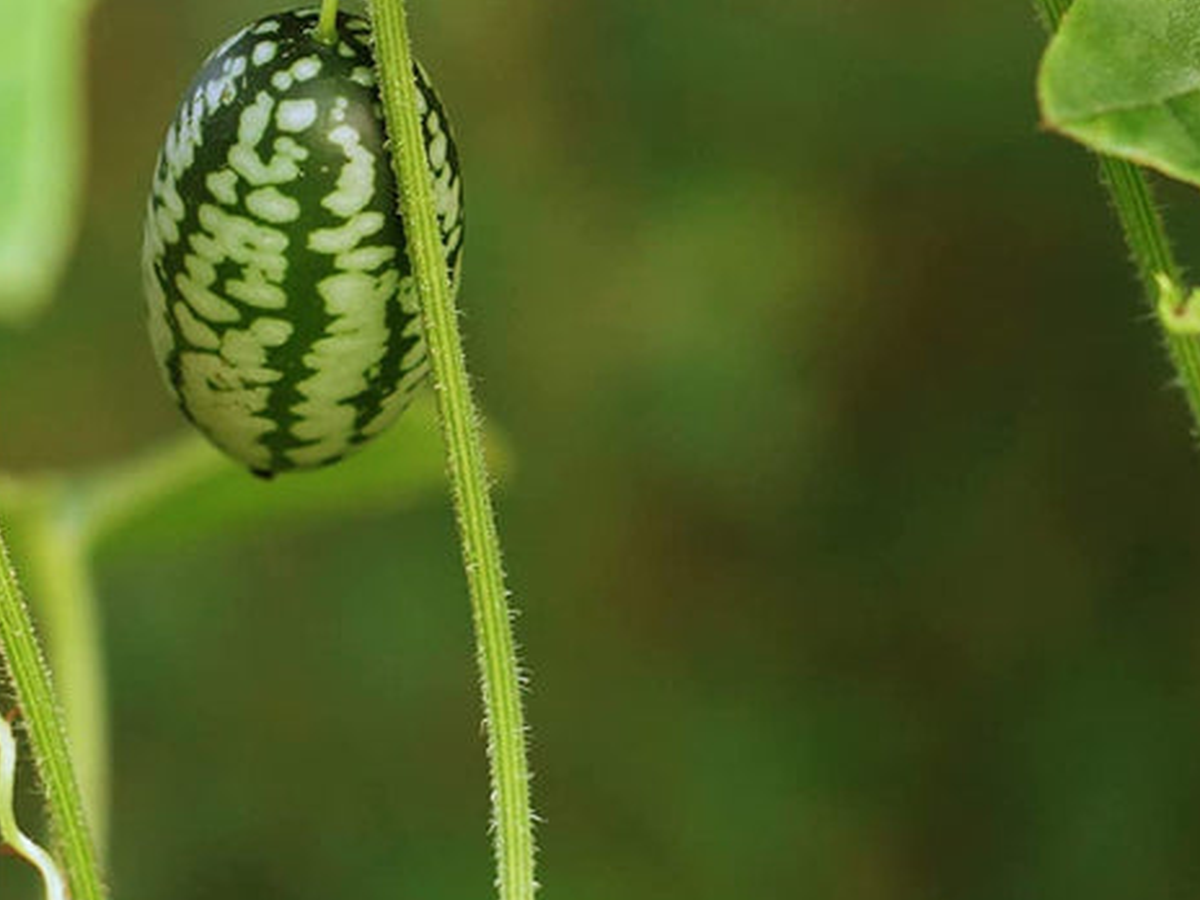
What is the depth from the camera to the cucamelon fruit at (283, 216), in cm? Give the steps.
Edges: (294, 10), (294, 475)
True size parallel to the image plane ≈ 2.8 cm
Apparent size = 475 - 10 = 465 px
Focal length ≈ 10040 px
Depth = focal length * true size / apparent size = 10040 * 2.8 / 465 = 60.5 cm
